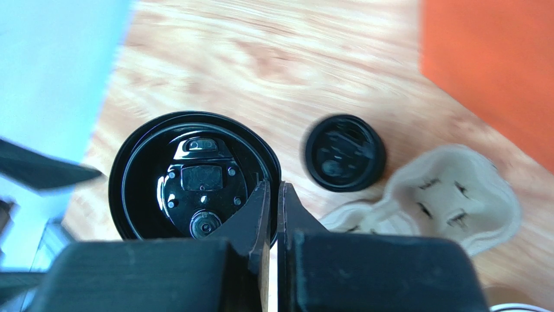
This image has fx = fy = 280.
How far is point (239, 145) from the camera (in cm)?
14.6
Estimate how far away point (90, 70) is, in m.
0.696
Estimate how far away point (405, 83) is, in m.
0.374
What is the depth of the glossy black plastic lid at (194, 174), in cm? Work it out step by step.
Physical span: about 8.8 cm
Endpoints: (110, 174), (280, 176)
Span in pixels = sqrt((280 - 110)^2 + (176 - 174)^2) = 170 px
Distance from the camera = focal length * physical span / span in pixels = 280 * 8.8 / 170 = 14.5 cm
